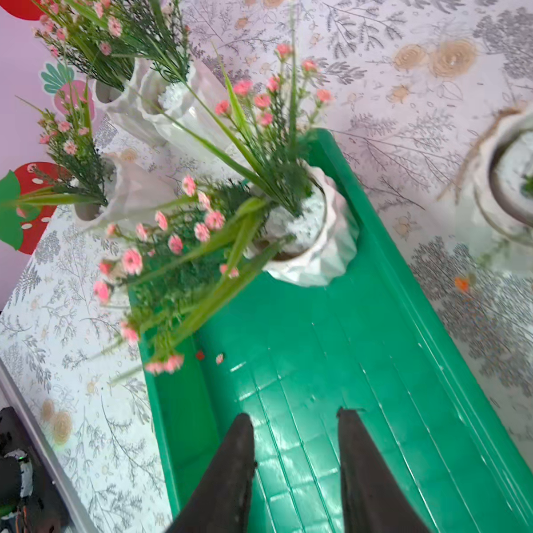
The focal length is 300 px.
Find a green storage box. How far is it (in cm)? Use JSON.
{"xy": [350, 343], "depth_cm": 27.0}
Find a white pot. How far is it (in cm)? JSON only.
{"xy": [117, 102], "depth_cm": 35.6}
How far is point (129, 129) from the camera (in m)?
0.394
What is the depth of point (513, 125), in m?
0.185
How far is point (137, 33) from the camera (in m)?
0.279
